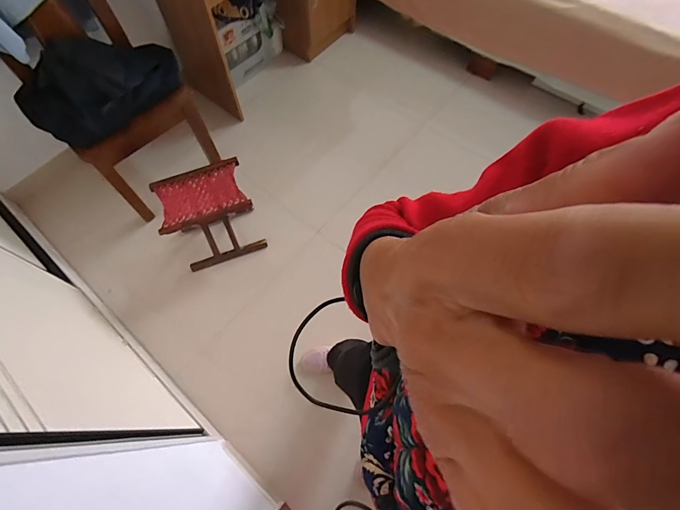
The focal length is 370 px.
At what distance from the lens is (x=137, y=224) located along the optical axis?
1.762m

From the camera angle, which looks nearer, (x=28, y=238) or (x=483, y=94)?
(x=28, y=238)

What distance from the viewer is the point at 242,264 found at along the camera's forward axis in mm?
1507

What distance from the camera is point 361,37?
6.662ft

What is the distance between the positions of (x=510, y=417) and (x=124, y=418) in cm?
106.7

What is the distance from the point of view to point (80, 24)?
1.291 m

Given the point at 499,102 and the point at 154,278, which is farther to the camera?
the point at 499,102

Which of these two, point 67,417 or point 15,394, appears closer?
point 15,394

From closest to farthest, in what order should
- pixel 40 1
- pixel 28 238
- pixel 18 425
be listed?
pixel 18 425, pixel 40 1, pixel 28 238

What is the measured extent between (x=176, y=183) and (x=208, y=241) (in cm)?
27.0

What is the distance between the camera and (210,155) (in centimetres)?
156.8

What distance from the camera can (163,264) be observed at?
1.483 metres

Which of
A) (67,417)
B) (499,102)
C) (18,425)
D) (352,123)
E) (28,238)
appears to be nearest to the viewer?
(18,425)

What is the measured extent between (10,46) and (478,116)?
1929 mm

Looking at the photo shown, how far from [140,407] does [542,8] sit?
213.7 centimetres

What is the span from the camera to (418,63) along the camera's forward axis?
2.018m

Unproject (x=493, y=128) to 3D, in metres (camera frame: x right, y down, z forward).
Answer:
(0.724, -0.603, 1.787)

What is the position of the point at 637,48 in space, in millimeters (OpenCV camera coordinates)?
(1183, -827, 1516)

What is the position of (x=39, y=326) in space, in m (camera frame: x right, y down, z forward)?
(-0.767, 0.181, 0.919)

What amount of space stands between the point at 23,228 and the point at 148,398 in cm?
94.8

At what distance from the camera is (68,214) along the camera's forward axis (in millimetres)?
1605

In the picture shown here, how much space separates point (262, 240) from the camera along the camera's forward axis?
151.5cm

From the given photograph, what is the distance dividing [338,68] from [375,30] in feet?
1.061
